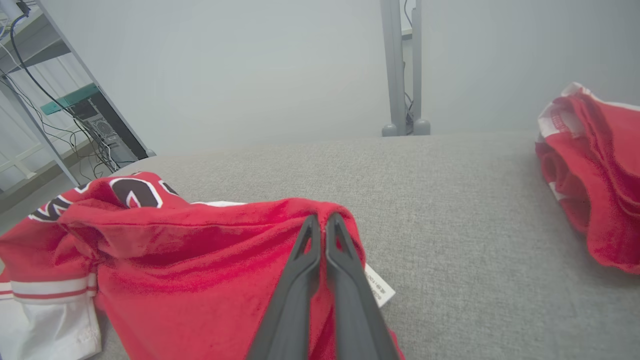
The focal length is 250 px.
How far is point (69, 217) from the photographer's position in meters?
0.145

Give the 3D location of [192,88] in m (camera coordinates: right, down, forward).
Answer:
(-0.385, -0.279, 0.748)

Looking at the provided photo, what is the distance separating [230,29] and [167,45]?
21.9cm

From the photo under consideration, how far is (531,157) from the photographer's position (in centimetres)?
22.7

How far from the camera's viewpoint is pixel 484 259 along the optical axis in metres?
0.157

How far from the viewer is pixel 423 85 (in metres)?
0.562

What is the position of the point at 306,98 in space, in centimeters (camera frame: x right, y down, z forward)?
(-3.2, -21.6, 66.3)

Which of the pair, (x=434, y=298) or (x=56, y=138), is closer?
(x=434, y=298)

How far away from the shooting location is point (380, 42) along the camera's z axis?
1.728 feet

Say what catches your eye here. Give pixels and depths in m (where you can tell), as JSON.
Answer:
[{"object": "cloth", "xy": [199, 250], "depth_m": 0.142}, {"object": "white label", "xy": [379, 286]}]

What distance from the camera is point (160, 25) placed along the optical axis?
0.643 meters

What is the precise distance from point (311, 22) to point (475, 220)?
53.4 centimetres

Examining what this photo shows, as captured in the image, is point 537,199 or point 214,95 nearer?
point 537,199

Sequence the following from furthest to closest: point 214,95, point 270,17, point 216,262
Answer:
1. point 214,95
2. point 270,17
3. point 216,262

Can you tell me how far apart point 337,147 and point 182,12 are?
1.915 feet

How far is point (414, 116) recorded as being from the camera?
0.617m

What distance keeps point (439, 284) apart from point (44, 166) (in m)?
2.451

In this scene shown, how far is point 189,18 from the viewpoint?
0.611 m
